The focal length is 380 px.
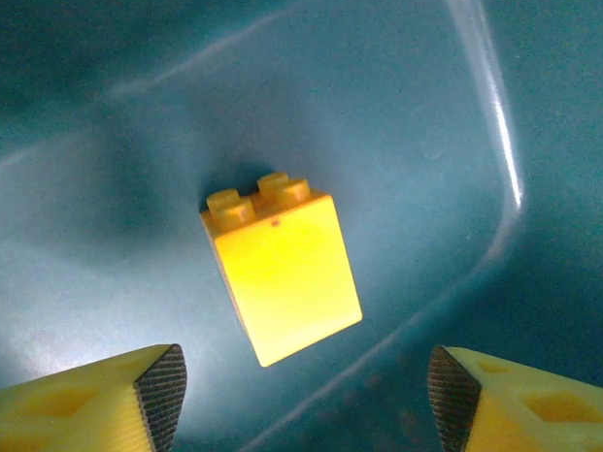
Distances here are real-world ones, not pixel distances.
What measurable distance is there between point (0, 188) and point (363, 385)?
14.6 cm

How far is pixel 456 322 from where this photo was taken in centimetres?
16.5

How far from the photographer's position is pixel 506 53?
5.56 inches

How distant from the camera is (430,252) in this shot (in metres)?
0.159

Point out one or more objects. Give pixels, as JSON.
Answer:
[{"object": "yellow brick", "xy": [284, 279]}]

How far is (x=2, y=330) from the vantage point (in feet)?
0.351

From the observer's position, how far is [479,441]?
0.071 m

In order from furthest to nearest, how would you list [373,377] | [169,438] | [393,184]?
[373,377], [393,184], [169,438]

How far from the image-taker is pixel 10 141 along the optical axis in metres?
0.095

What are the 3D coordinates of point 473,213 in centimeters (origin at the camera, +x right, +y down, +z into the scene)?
(7.4, -0.5, 16.3)

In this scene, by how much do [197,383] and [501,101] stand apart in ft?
0.525

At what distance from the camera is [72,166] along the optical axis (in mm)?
104

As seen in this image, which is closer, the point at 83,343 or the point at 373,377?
the point at 83,343

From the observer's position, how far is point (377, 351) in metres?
0.163

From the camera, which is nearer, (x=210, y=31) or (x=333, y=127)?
(x=210, y=31)

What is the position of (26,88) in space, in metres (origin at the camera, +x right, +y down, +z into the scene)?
(-0.068, -0.034, 0.093)

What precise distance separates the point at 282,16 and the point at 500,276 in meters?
0.142

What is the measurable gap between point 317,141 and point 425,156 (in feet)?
0.153
